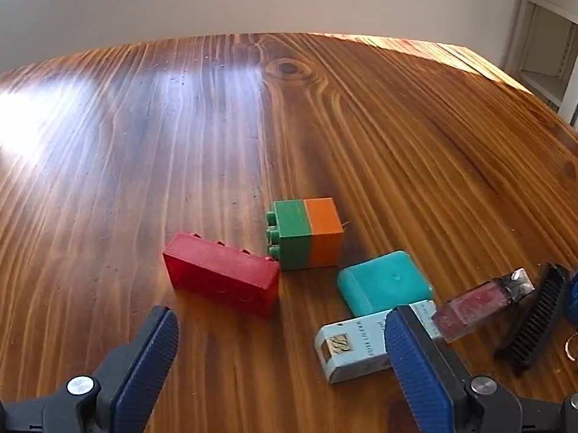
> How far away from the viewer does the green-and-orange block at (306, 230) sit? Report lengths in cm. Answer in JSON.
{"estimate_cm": 21.2}
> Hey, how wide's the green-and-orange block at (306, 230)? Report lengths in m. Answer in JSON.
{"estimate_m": 0.044}
